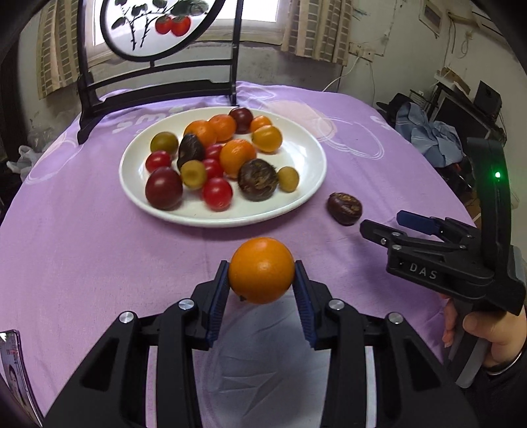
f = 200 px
Question: How much is the width of the orange at (262, 265) in centimetres? No need to be exact.
Answer: 3 cm wide.

Question: Between the white plate and the orange at (262, 265), which is nearer the lens?
Answer: That would be the orange.

Question: I want to know how far the orange at (262, 265) is from the purple cloth at (134, 252). (Unit: centimetres) No need to be exact.
Answer: Approximately 14 cm.

Question: The purple cloth is how far from the camera in centimetres? No need to be exact.
Answer: 16 cm, roughly.

